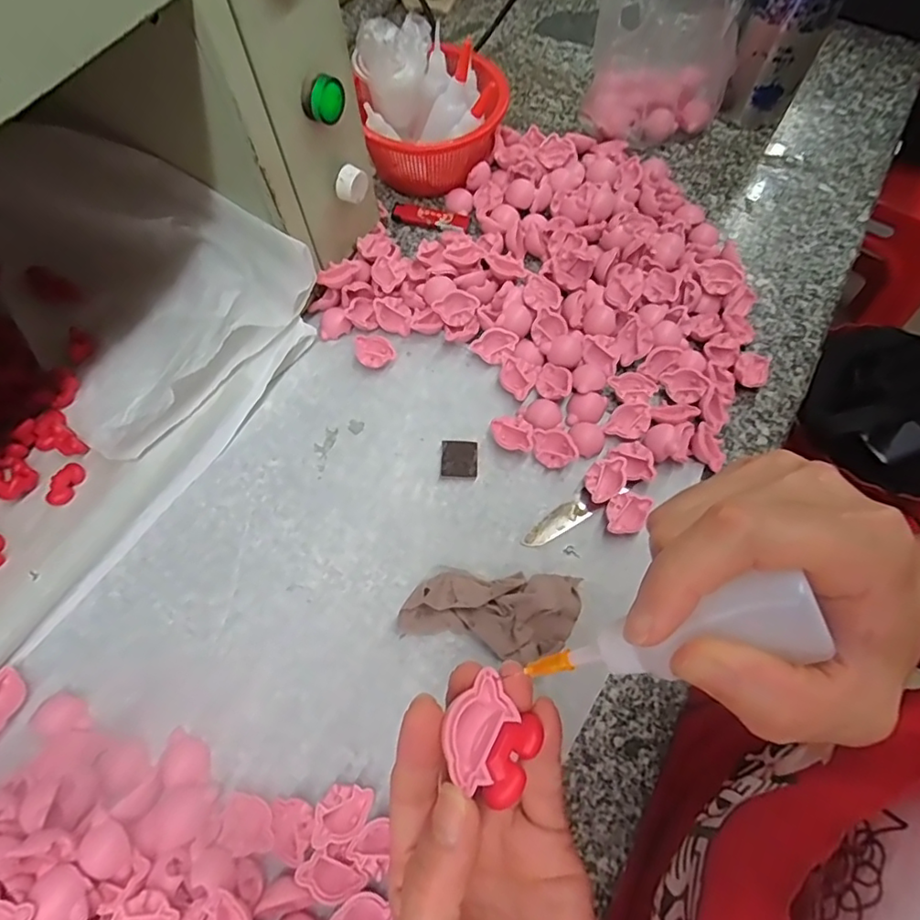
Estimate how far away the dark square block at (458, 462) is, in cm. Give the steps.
Edge pixels: (458, 440), (458, 478)
Actual size ≈ 2.9 cm
Size in the image = 478 − 440 = 38 px
Focal length ≈ 550 px
Depth = focal length × actual size / size in the image = 550 × 2.9 / 38 = 42.0 cm
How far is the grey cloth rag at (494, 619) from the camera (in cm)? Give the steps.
Edge pixels: (399, 611), (577, 620)
Actual size ≈ 11.8 cm
Size in the image = √((577 − 399)² + (620 − 611)²) = 178 px
Depth = focal length × actual size / size in the image = 550 × 11.8 / 178 = 36.5 cm
